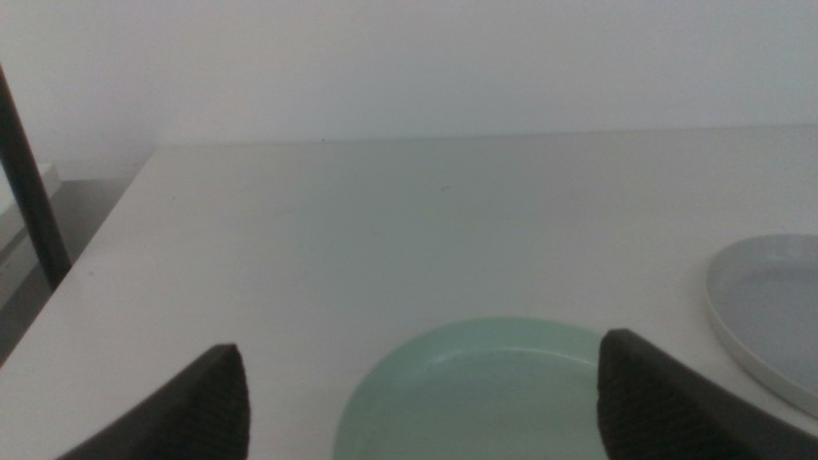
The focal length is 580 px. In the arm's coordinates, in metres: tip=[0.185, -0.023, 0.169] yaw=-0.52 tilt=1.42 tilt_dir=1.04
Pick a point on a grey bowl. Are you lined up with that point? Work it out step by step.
Grey bowl: pixel (771, 313)
Where the gripper would land if lowered straight down: below the image
Error right in the image ≈ 0.232 m
Error up in the image ≈ 0.202 m
Image right, in the arm's axes = (cos(yaw), sin(yaw)) = (cos(-0.52), sin(-0.52)) = (0.868, -0.497)
Image up, in the arm's axes = (-sin(yaw), cos(yaw)) = (0.497, 0.868)
Move = error right · image right + error up · image up = 0.232 · (0.868, -0.497) + 0.202 · (0.497, 0.868) = (0.302, 0.060) m
Target = tip + move = (0.185, -0.023) + (0.302, 0.060) = (0.487, 0.037) m
Length of the move = √(0.302² + 0.060²) = 0.308 m
Lined up (within 0.02 m)? 0.308 ≥ 0.02, so no
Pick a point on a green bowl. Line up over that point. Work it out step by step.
Green bowl: pixel (486, 391)
Where the gripper would land if lowered straight down: below the image
Error right in the image ≈ 0.045 m
Error up in the image ≈ 0.140 m
Image right, in the arm's axes = (cos(yaw), sin(yaw)) = (cos(-0.52), sin(-0.52)) = (0.868, -0.497)
Image up, in the arm's axes = (-sin(yaw), cos(yaw)) = (0.497, 0.868)
Move = error right · image right + error up · image up = 0.045 · (0.868, -0.497) + 0.140 · (0.497, 0.868) = (0.109, 0.099) m
Target = tip + move = (0.185, -0.023) + (0.109, 0.099) = (0.294, 0.076) m
Length of the move = √(0.109² + 0.099²) = 0.147 m
Lined up before moving (within 0.02 m)? 0.147 ≥ 0.02, so no
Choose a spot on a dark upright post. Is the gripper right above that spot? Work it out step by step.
Dark upright post: pixel (31, 192)
Where the gripper would land if lowered straight down: below the image
Error right in the image ≈ -0.265 m
Error up in the image ≈ 0.288 m
Image right, in the arm's axes = (cos(yaw), sin(yaw)) = (cos(-0.52), sin(-0.52)) = (0.868, -0.497)
Image up, in the arm's axes = (-sin(yaw), cos(yaw)) = (0.497, 0.868)
Move = error right · image right + error up · image up = -0.265 · (0.868, -0.497) + 0.288 · (0.497, 0.868) = (-0.087, 0.382) m
Target = tip + move = (0.185, -0.023) + (-0.087, 0.382) = (0.098, 0.359) m
Length of the move = √((-0.087)² + 0.382²) = 0.392 m
Lined up (within 0.02 m)? 0.392 ≥ 0.02, so no
